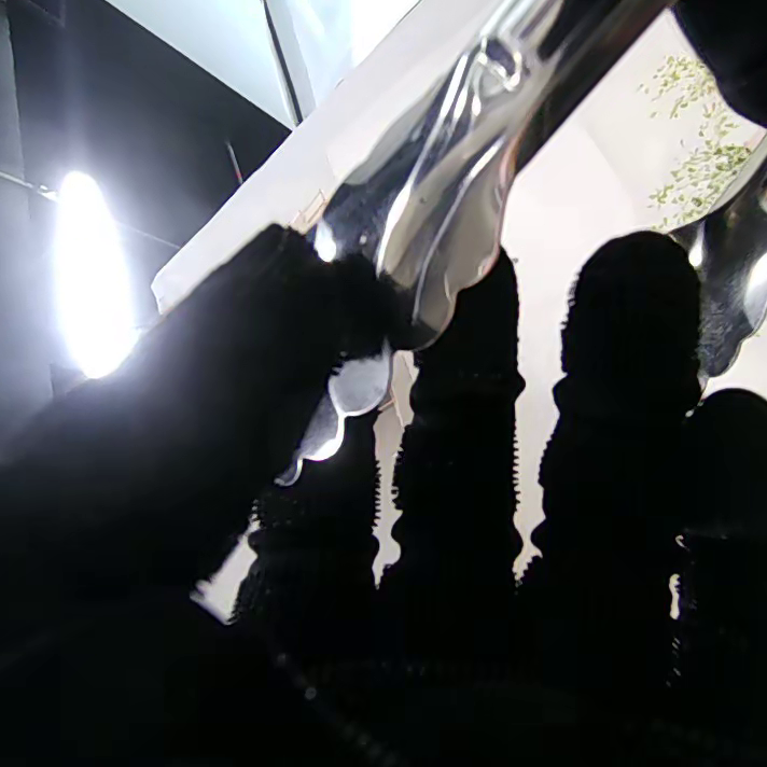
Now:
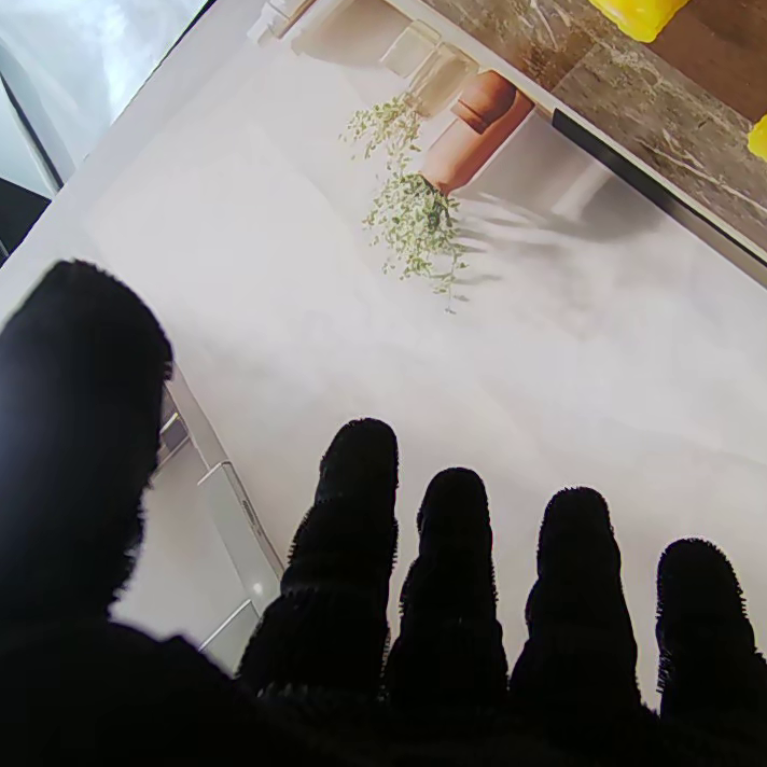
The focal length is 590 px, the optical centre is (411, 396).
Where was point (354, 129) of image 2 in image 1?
[662, 80]
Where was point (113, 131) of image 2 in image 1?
[372, 58]
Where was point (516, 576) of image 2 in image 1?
out of view
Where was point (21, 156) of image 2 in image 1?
[269, 81]
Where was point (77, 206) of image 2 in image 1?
[321, 133]
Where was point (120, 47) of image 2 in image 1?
out of view
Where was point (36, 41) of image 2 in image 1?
out of view
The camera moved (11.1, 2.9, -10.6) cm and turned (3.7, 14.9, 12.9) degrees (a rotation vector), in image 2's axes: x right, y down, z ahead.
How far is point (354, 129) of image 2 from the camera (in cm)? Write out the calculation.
Same point in image 1: (662, 80)
Lens distortion: small
With the camera's turn undone = (662, 80) rotated by (-3.7, -14.9, -12.9) degrees = (427, 116)
Parallax in x = 427 - 354 = 73 px
Pixels from centre = 427 - 411 = 16 px
Depth = (focal length · move right - pixels from centre · move ahead) / parallax = (590 · 11.1 - 16 · (-10.6)) / 73 = (6549 - (-169.6)) / 73 = 6718.6 / 73 = 92.0 cm
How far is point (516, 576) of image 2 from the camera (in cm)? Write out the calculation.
Same point in image 1: out of view, so can't triangulate
Estimated depth ≈ 64.9 cm
